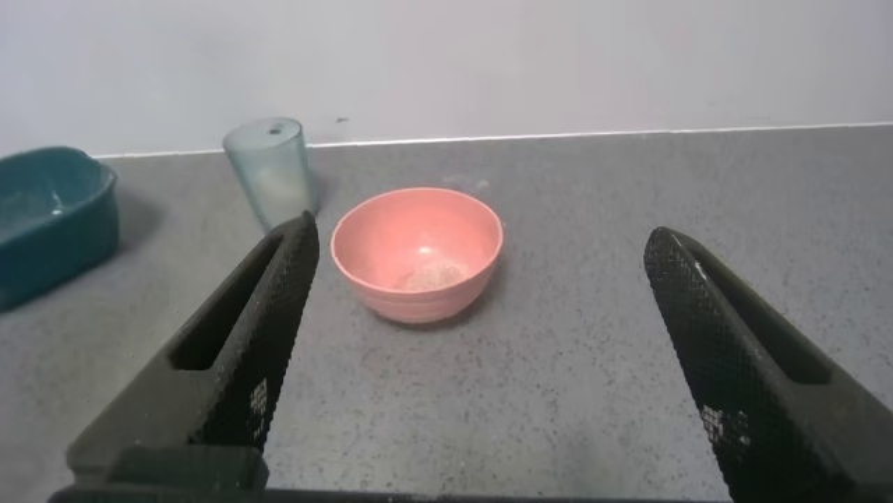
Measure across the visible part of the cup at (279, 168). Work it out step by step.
Actual size ≈ 7.4 cm
Edges: (241, 183), (306, 158)
Size in the image = sqrt((306 - 241)^2 + (183 - 158)^2) = 70 px
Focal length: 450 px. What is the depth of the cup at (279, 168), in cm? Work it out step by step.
Distance from the camera = focal length * actual size / size in the image = 450 * 7.4 / 70 = 47.6 cm
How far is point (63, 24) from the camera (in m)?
0.599
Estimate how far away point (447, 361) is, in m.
0.377
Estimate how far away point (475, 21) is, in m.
0.597
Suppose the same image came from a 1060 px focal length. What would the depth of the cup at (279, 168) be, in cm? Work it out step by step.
Distance from the camera = focal length * actual size / size in the image = 1060 * 7.4 / 70 = 112.1 cm
